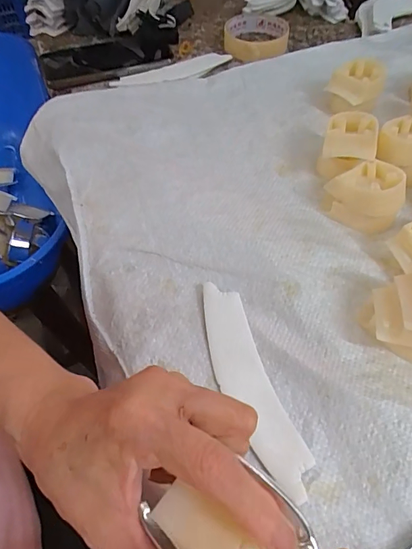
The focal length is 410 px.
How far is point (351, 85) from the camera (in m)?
0.43
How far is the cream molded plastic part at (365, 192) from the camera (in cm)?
36.1
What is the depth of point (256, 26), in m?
0.53
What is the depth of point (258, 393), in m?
0.28
